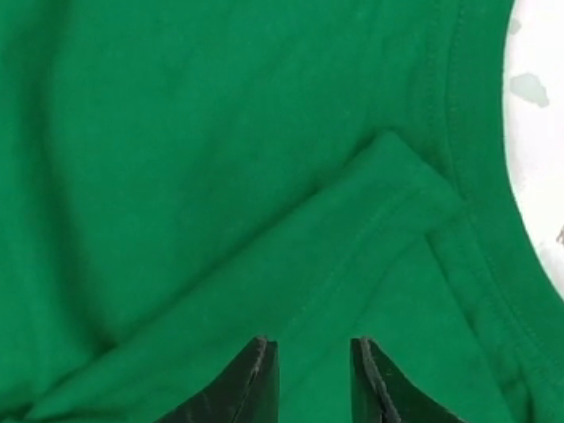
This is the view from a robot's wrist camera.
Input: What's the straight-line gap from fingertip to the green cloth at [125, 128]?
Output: 4.5 inches
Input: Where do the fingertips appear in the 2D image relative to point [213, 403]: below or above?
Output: above
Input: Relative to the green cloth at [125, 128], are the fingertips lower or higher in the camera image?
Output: lower
